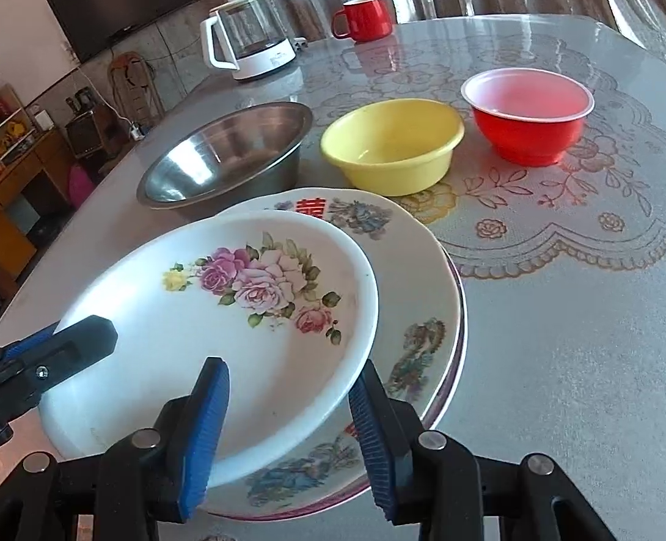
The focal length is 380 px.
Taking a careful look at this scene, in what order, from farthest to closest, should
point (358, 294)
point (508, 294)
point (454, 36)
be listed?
point (454, 36)
point (508, 294)
point (358, 294)

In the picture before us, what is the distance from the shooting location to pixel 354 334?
0.119m

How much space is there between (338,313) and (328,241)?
32 millimetres

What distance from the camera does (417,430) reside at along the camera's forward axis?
0.084 metres

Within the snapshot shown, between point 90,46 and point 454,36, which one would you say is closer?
point 454,36

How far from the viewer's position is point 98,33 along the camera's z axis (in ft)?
5.382

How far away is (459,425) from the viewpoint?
6.14 inches

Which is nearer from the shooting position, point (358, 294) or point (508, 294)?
point (358, 294)

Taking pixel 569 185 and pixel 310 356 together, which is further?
pixel 569 185

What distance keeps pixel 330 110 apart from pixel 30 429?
1.509 ft

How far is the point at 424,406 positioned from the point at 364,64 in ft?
1.818

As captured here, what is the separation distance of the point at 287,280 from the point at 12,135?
10.962 ft

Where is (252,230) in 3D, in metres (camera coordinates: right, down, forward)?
(-0.040, -0.020, 0.183)

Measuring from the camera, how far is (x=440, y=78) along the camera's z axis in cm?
42.7

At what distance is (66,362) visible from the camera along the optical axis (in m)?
0.117

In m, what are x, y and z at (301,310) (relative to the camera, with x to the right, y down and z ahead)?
(-0.013, 0.017, 0.159)

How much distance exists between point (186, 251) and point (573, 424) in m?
0.213

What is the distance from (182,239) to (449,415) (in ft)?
0.529

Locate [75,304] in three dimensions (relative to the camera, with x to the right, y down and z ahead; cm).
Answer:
(-12.9, 1.7, 15.7)

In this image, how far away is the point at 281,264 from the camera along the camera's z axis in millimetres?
172

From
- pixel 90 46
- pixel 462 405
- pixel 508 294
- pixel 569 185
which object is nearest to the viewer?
pixel 462 405

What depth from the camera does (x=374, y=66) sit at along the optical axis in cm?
51.7

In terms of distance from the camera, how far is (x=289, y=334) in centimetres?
15.5
